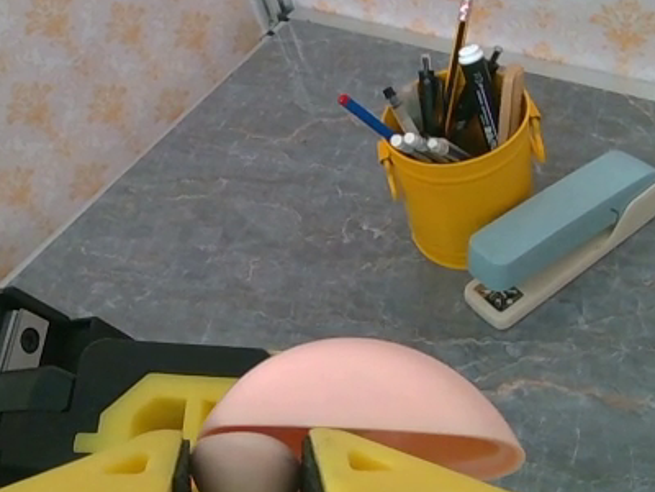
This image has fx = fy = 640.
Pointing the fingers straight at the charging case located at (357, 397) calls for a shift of 0.015 m to the right and 0.010 m up.
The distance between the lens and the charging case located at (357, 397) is 0.091 m.
